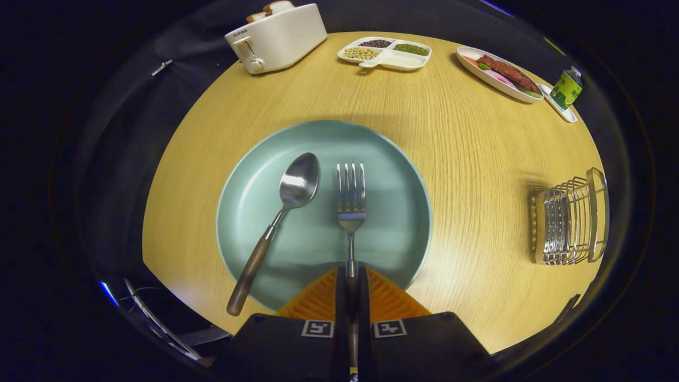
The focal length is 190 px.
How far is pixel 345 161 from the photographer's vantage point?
0.187m

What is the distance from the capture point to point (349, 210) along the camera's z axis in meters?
0.166

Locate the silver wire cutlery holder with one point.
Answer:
(569, 219)

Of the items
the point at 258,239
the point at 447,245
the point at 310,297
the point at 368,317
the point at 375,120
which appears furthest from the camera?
the point at 375,120

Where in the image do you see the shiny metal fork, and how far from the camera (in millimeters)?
(351, 199), 170 millimeters

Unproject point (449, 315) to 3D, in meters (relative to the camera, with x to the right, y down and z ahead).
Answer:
(0.049, 0.065, 0.057)

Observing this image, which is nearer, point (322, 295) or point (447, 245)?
point (322, 295)

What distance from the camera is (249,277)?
0.141m

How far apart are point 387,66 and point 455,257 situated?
315 mm

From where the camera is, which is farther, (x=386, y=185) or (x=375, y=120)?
(x=375, y=120)

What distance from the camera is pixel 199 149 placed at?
264mm

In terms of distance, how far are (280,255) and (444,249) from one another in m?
0.156

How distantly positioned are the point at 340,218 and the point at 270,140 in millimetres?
122

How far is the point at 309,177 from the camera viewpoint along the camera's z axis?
18.4 cm

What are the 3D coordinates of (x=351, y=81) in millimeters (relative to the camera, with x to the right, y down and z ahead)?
(14, -190, 242)

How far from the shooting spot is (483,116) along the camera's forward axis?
0.180m

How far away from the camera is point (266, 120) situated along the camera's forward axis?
0.244 metres

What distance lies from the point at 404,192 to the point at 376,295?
0.338 feet

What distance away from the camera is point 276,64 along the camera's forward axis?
0.891 ft

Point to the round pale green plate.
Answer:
(396, 155)
